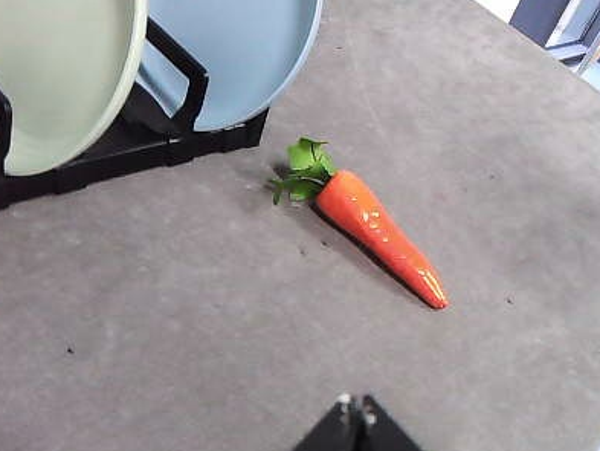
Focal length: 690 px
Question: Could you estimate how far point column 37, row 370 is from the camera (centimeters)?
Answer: About 40.4 centimeters.

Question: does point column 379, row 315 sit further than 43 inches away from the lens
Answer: Nope.

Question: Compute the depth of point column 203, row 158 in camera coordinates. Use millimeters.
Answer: About 600 millimeters.

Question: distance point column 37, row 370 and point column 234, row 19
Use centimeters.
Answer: About 32.2 centimeters.

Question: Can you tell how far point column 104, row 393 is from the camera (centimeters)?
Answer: About 40.3 centimeters.

